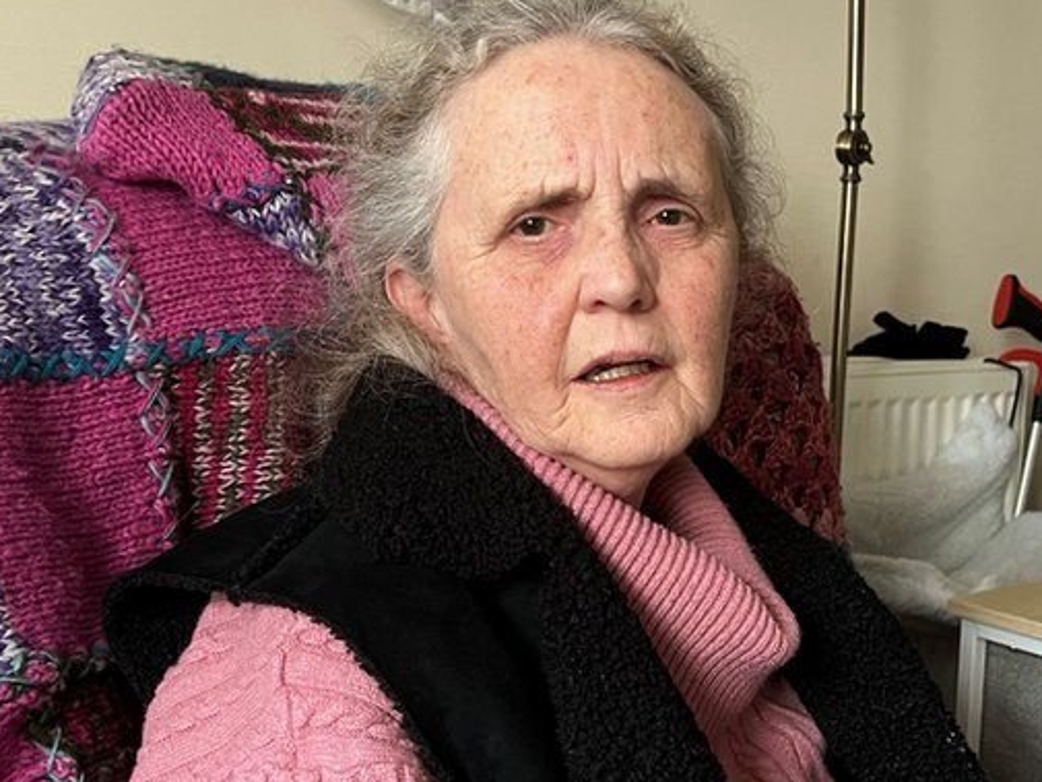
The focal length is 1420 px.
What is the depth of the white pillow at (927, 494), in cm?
184.8
